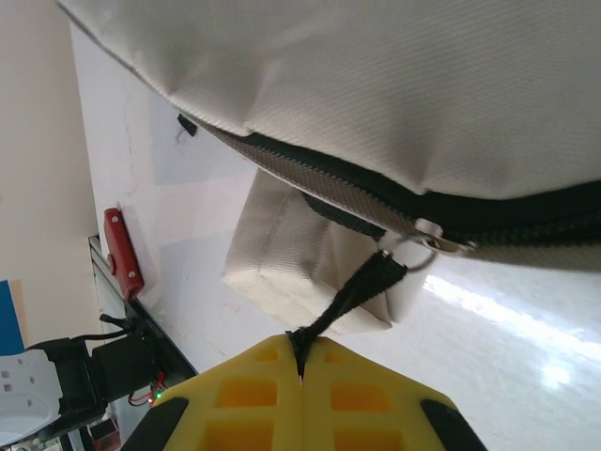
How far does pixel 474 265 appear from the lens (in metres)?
0.12

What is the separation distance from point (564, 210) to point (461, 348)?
65mm

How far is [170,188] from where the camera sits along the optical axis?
32.0cm

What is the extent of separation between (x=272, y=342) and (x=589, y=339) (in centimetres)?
9.0

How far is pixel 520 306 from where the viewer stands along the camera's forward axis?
0.380ft

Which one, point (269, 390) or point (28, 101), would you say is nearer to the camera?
point (269, 390)

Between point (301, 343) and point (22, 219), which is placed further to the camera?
point (22, 219)

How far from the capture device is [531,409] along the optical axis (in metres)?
0.12

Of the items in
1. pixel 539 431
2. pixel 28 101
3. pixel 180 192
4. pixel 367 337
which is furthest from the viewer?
pixel 28 101

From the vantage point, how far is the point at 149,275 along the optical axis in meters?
0.42

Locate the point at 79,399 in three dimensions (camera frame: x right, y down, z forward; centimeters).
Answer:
(-21.2, 17.1, 35.4)

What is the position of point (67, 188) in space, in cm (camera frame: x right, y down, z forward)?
(-38.2, -5.9, 60.5)

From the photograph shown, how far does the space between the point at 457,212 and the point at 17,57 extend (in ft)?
2.13

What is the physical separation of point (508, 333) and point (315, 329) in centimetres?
7.2

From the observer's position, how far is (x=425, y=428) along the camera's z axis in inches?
2.18

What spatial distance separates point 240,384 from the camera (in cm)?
7.1

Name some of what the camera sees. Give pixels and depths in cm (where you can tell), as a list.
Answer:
- zip (526, 218): 9.7 cm
- metal ring (434, 242)
- black pull strap (362, 287): 10.6 cm

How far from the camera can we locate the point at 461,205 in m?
0.10
